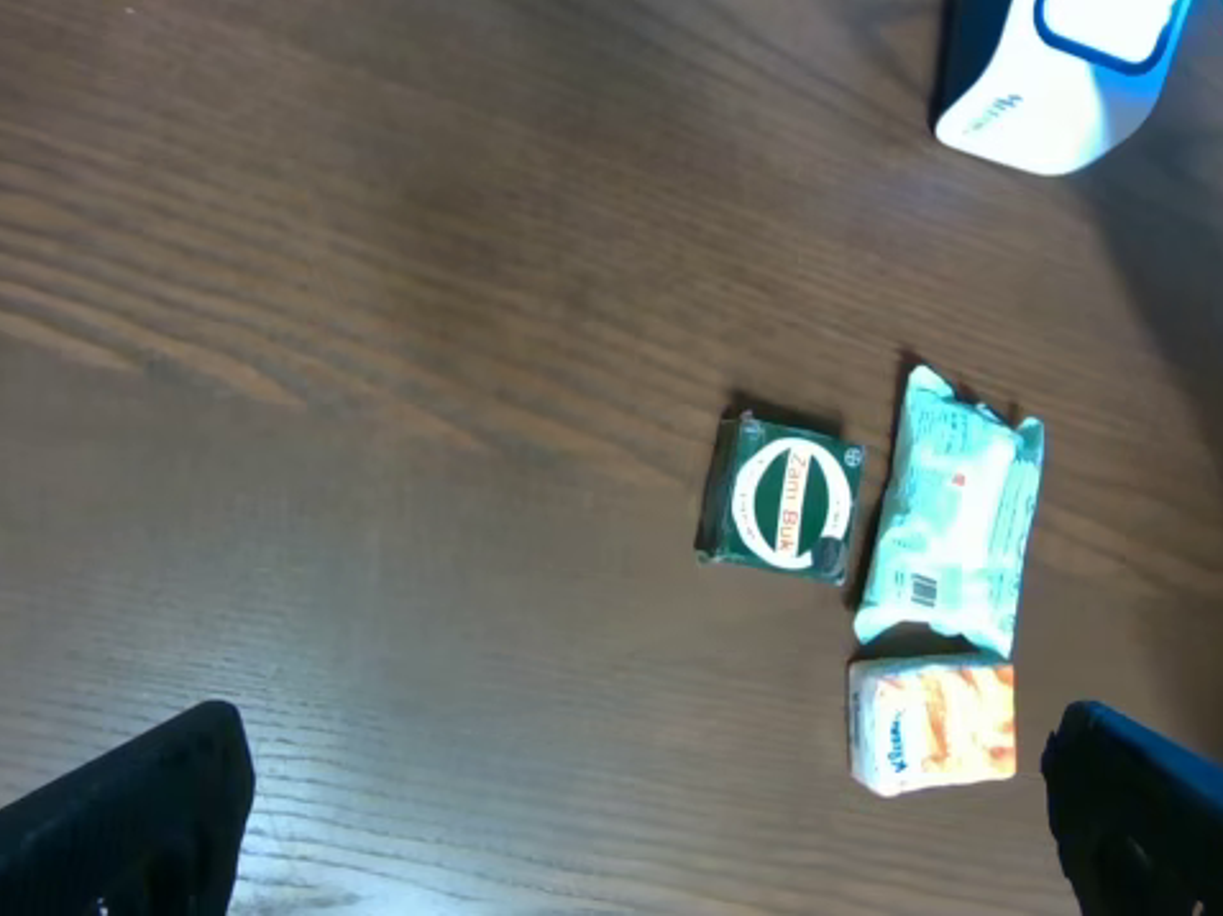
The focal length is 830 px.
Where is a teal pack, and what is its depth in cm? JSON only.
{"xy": [968, 464], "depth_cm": 37.6}
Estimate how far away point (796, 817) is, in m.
0.38
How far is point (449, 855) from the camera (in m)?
0.34
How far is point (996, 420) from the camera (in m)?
0.39
